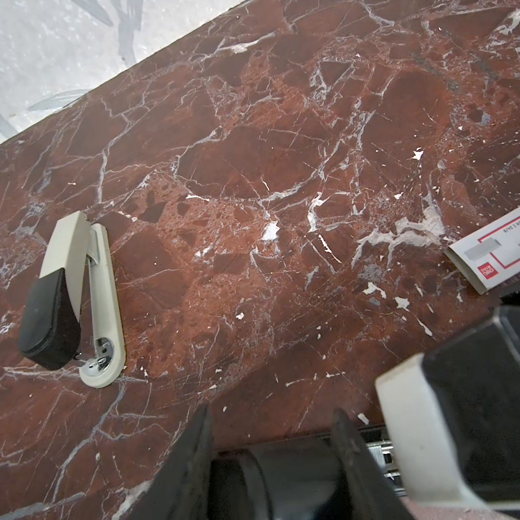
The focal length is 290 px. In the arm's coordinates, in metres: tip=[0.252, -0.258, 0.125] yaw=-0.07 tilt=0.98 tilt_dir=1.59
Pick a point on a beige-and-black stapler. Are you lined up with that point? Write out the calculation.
Beige-and-black stapler: pixel (72, 297)
Spot straight below the gripper: (297, 430)
Error right in the image ≈ -0.161 m
Error up in the image ≈ 0.083 m
Image right, in the arm's axes = (cos(yaw), sin(yaw)) = (cos(-0.07), sin(-0.07)) = (0.998, -0.070)
Image up, in the arm's axes = (-sin(yaw), cos(yaw)) = (0.070, 0.998)
Move = error right × image right + error up × image up = -0.161 × (0.998, -0.070) + 0.083 × (0.070, 0.998) = (-0.155, 0.094) m
Goal = tip + move = (0.252, -0.258) + (-0.155, 0.094) = (0.097, -0.164) m
Distance to move = √((-0.155)² + 0.094²) = 0.181 m
Lined up (within 0.02 m)? 0.181 ≥ 0.02, so no
